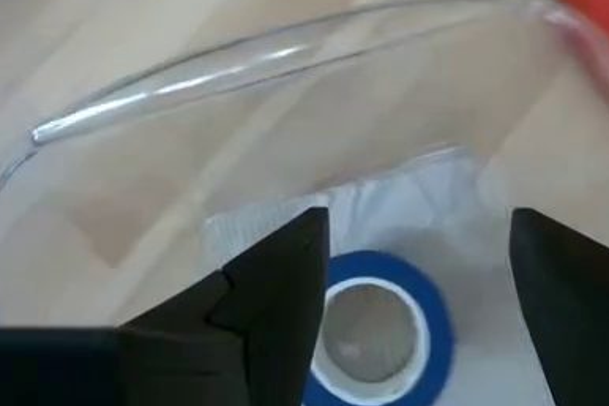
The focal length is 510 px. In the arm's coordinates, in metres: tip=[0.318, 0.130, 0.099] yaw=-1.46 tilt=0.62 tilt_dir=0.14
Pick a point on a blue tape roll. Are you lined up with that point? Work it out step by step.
Blue tape roll: at (363, 263)
Spot straight below the gripper: (403, 254)
Error right in the image ~ -0.015 m
Error up in the image ~ -0.003 m
Image right, in the arm's axes = (cos(yaw), sin(yaw)) = (cos(-1.46), sin(-1.46)) = (0.111, -0.994)
Image up, in the arm's axes = (-sin(yaw), cos(yaw)) = (0.994, 0.111)
Move = error right * image right + error up * image up = -0.015 * (0.111, -0.994) + (-0.003) * (0.994, 0.111) = (-0.005, 0.015) m
Goal = tip + move = (0.318, 0.130) + (-0.005, 0.015) = (0.313, 0.145) m
Distance to move = sqrt((-0.005)**2 + 0.015**2) = 0.016 m
Lined up (within 0.02 m)? 0.016 < 0.02, so yes
